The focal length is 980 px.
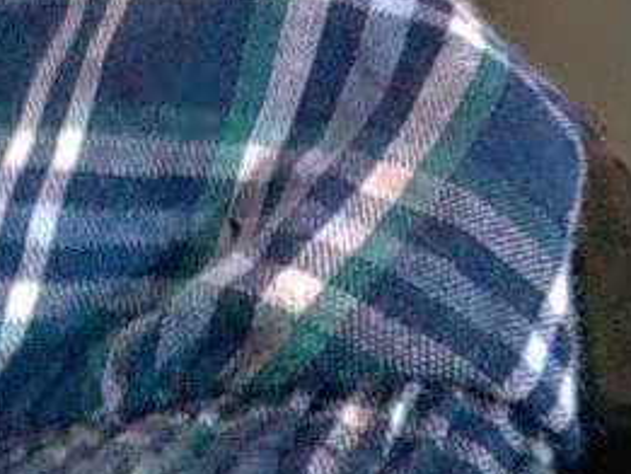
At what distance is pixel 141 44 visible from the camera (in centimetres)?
8.5

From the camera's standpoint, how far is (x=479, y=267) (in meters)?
0.07

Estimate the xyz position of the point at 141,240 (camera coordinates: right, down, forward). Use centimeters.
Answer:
(-1.4, 0.0, 8.1)

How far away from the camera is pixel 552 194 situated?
7.2 cm

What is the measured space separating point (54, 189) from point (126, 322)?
0.01 metres

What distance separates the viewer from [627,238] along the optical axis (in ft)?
0.24

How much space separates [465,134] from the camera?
7.3 cm

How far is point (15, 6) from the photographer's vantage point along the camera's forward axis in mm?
89

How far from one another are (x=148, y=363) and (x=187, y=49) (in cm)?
2.7

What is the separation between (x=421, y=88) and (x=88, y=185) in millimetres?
29

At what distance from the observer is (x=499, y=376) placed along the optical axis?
0.216 ft

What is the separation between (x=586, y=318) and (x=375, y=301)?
0.01m

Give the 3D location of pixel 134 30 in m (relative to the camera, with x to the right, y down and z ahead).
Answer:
(-0.016, -0.018, 0.085)

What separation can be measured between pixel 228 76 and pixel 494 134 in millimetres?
23

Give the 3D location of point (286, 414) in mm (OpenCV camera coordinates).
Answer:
(-2, 12, 68)

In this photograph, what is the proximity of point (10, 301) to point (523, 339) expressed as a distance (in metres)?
0.04

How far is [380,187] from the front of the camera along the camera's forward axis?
73mm

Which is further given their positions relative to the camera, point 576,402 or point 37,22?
point 37,22

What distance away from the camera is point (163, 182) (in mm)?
81
